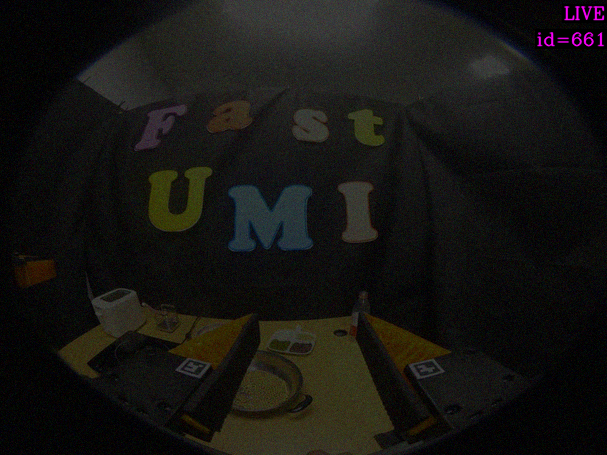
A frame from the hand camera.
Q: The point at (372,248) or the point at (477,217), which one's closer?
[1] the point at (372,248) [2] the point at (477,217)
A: [2]
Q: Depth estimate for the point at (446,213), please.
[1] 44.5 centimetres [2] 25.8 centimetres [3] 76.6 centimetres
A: [3]
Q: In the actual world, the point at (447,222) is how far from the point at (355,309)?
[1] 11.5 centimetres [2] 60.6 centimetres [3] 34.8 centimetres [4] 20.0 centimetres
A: [2]
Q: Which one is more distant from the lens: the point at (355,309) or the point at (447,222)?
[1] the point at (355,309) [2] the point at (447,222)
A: [2]
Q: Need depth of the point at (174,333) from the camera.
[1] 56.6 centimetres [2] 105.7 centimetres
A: [1]
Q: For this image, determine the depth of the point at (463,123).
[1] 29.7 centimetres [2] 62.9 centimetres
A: [2]
